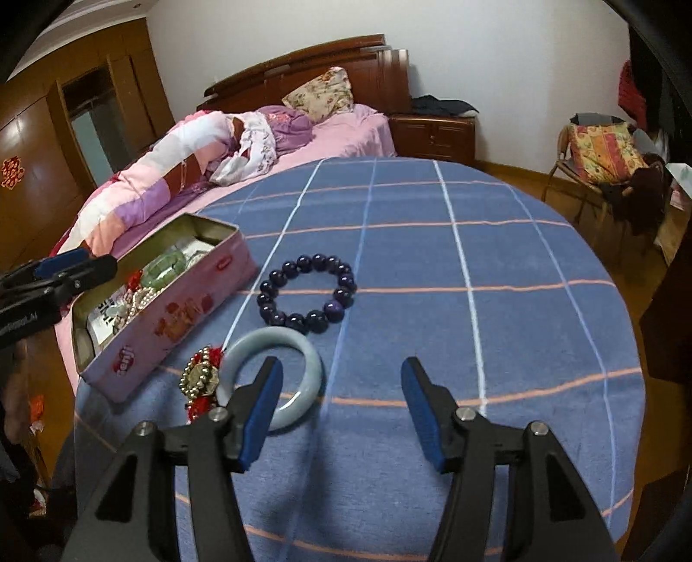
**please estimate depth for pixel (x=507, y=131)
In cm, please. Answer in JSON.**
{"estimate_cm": 133.1}

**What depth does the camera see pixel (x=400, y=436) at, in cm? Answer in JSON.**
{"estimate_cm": 12.5}

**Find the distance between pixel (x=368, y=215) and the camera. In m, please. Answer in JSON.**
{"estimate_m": 0.276}

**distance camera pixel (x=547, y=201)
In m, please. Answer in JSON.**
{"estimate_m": 1.237}

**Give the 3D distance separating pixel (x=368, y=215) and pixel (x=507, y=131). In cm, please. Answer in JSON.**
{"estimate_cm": 191.9}

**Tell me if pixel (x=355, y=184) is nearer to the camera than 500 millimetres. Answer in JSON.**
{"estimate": true}

